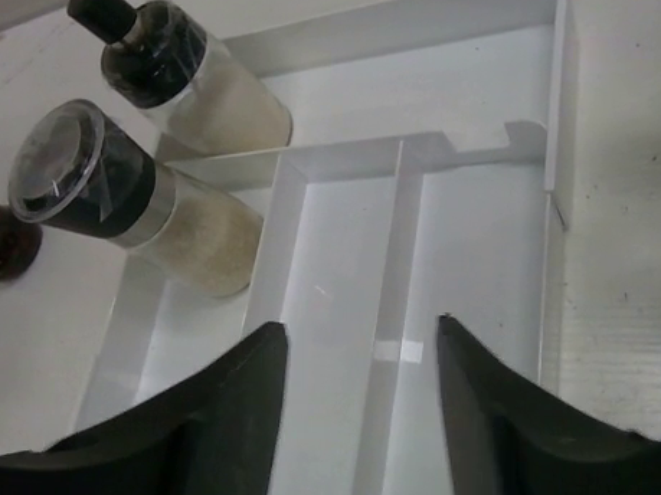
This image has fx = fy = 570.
(1) How far back from the lens is the spot at pixel <0, 422>? (Unit: inches)
Solution: 17.3
(2) What's the distance from my viewpoint to the spot at pixel <115, 382>? (Unit: inches)
Solution: 14.4
(3) Let me know the depth of the spot at pixel <460, 26>. (Unit: inches)
Solution: 13.4
